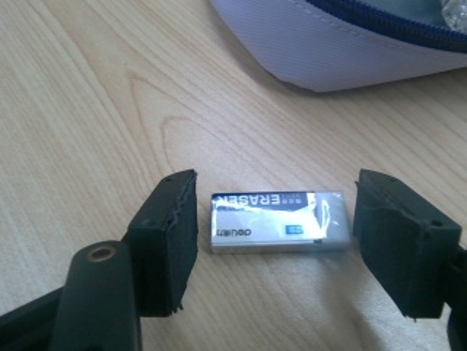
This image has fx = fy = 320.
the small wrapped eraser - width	1.8cm
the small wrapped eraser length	4.2cm
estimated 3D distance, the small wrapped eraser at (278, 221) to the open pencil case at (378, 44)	6.9cm
